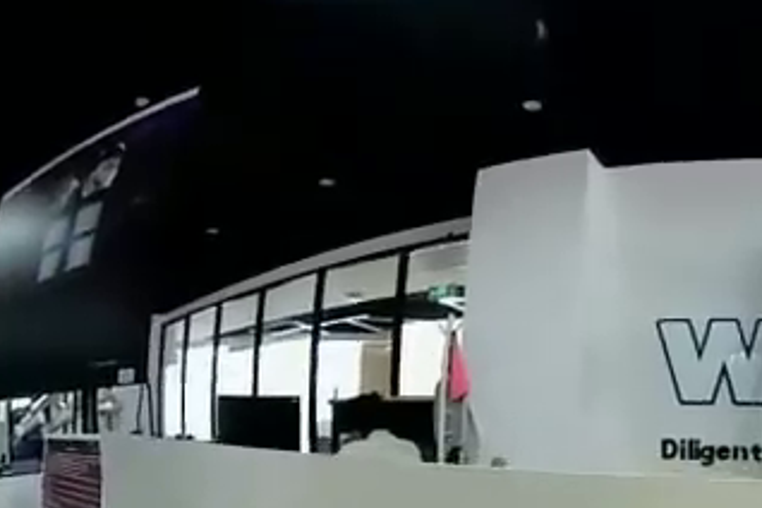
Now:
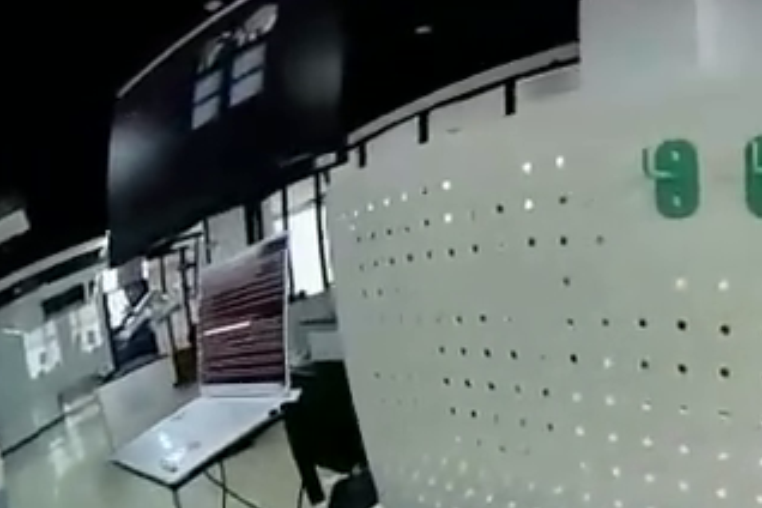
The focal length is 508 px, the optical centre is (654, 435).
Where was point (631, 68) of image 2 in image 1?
[517, 251]
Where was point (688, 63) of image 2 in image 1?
[574, 249]
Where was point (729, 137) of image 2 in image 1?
out of view
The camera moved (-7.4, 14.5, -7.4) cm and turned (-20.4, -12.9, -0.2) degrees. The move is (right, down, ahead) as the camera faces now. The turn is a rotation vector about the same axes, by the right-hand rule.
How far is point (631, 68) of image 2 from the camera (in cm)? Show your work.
Same point in image 1: (517, 251)
Lens distortion: too large to triangulate
Depth by eye ≈ 226.1 cm
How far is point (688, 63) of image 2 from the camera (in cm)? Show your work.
Same point in image 1: (574, 249)
Lens distortion: too large to triangulate
Depth by eye ≈ 215.4 cm
